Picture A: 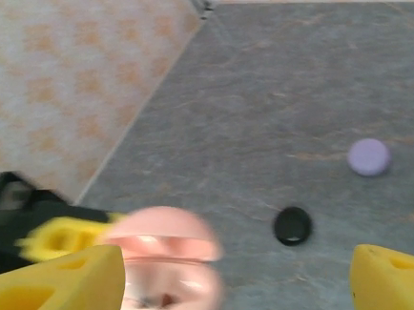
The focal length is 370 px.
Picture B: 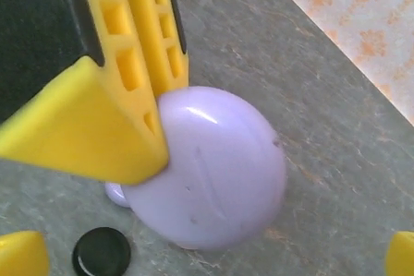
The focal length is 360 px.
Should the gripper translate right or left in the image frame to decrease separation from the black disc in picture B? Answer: left
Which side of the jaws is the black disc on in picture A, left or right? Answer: right
